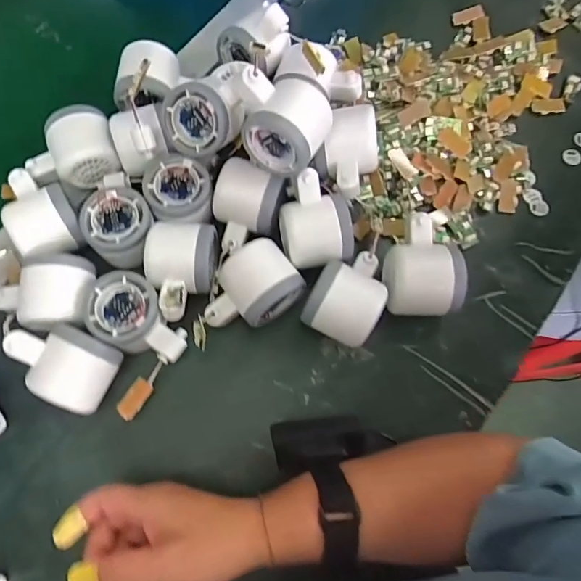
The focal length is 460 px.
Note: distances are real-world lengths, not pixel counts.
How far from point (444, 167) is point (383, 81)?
10.6cm

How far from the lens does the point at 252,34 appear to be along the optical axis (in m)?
0.425

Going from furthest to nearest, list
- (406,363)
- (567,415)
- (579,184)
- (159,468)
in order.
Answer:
(567,415)
(579,184)
(406,363)
(159,468)

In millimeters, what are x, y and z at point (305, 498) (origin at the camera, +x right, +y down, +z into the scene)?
(9, 141, 311)

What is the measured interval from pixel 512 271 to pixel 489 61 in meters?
0.232

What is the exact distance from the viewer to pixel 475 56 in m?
0.489

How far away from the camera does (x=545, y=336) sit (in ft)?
2.245

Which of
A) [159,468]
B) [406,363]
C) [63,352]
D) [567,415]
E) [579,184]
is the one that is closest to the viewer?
[63,352]

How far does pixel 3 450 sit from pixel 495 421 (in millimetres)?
1364

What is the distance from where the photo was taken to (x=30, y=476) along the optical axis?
0.354m

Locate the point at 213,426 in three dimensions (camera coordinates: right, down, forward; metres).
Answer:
(-0.067, 0.116, 0.383)

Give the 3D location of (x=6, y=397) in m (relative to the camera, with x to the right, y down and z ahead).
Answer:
(-0.241, 0.090, 0.365)

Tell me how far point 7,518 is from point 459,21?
64.8cm

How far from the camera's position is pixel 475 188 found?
45.0 centimetres

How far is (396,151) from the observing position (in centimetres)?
44.2

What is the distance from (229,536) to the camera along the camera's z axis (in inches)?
11.34

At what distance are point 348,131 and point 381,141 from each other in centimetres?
6.4

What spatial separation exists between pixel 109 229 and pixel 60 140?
3.83 inches

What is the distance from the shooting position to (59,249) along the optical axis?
1.226 feet

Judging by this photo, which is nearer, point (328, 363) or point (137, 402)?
point (137, 402)

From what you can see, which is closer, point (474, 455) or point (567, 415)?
point (474, 455)

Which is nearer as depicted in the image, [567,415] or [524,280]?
[524,280]

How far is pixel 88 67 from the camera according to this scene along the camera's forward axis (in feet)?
1.553
